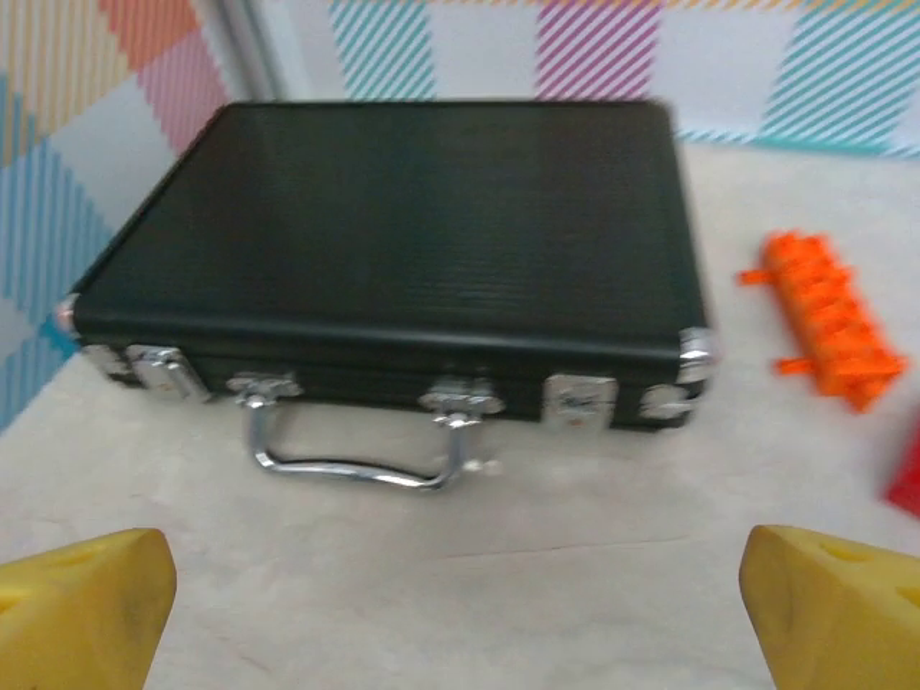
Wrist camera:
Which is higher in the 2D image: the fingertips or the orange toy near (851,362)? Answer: the orange toy near (851,362)
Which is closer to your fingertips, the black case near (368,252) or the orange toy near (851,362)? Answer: black case
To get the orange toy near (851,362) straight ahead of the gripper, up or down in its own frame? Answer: down
